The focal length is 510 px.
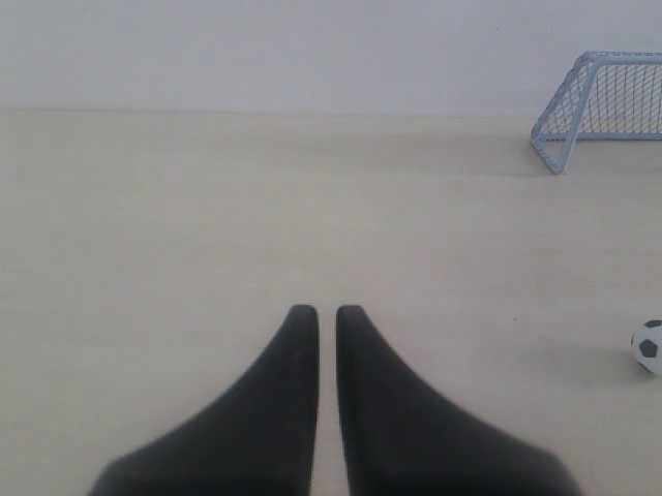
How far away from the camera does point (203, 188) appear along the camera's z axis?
525 mm

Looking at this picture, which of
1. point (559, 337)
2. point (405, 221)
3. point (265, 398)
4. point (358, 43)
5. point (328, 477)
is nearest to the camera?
point (265, 398)

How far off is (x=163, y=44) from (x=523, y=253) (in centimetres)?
48.8

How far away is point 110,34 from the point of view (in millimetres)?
631

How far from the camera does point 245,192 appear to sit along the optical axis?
518 millimetres

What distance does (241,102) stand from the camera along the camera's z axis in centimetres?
67.4

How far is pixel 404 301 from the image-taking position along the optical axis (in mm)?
389

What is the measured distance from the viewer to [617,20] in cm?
61.5

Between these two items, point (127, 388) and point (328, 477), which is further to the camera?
point (127, 388)

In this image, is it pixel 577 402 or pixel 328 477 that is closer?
pixel 328 477

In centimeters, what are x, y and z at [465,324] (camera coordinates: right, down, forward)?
(9.9, 7.2, 36.8)

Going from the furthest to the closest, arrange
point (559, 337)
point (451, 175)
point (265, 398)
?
point (451, 175) > point (559, 337) > point (265, 398)

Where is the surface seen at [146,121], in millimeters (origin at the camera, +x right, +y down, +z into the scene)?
(-235, -133, 658)

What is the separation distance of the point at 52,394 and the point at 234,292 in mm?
135

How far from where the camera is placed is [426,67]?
64.8cm

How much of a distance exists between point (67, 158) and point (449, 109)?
0.47 meters

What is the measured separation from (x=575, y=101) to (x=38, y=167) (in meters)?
0.58

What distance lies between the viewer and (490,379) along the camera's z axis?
1.073ft

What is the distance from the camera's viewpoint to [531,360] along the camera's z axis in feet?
1.12

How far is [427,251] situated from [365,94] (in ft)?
0.99

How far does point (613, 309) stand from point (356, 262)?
19.5cm

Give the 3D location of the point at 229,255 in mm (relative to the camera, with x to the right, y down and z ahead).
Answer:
(-85, 26, 433)

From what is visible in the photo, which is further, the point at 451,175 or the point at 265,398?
the point at 451,175
